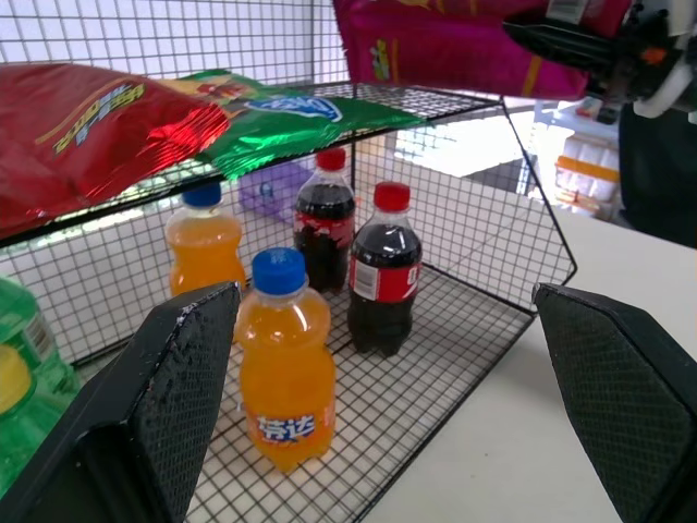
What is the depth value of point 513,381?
Depth: 374mm.
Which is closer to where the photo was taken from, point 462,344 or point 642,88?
The closer one is point 642,88.
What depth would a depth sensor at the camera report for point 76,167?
142mm, roughly.
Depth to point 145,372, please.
Maybe 61mm.
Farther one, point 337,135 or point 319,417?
My answer is point 319,417.
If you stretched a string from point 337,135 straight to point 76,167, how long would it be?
My estimate is 110mm.
